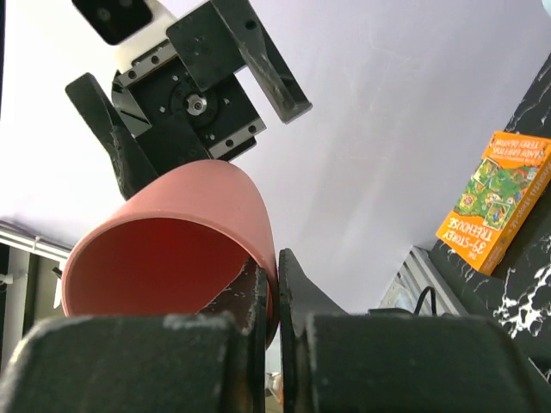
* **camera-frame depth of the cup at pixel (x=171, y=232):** 17.0 cm
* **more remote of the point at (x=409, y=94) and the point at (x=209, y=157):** the point at (x=409, y=94)
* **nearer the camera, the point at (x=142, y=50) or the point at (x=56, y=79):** the point at (x=142, y=50)
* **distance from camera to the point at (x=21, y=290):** 262.4 cm
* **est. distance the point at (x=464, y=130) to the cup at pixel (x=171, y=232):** 63.8 cm
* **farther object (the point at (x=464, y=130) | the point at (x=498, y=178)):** the point at (x=464, y=130)
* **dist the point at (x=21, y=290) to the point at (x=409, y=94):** 314.6 cm
